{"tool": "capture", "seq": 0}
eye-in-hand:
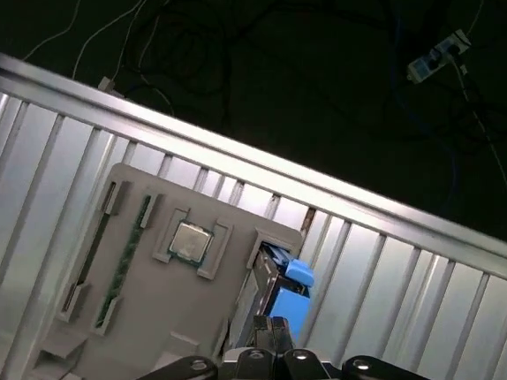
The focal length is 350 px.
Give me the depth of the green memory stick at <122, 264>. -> About 33.3 cm from the camera.
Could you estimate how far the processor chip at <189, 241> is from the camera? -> 34.3 cm, roughly.
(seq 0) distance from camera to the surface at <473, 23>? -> Somewhere near 121.5 cm.
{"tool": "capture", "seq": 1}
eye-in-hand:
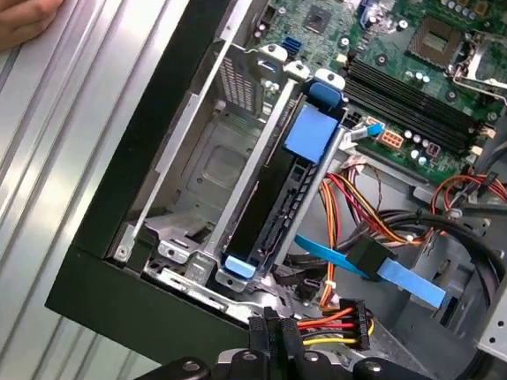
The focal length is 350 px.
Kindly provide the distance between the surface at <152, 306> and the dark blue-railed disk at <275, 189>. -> Just about 9.0 cm.
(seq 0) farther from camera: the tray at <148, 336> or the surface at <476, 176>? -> Probably the surface at <476, 176>.
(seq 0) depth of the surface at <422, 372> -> Its depth is about 36.3 cm.
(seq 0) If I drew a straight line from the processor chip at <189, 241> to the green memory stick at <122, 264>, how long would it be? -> Looks like 6.7 cm.
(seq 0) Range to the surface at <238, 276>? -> Close to 35.3 cm.
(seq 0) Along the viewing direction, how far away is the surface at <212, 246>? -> 34.6 cm.
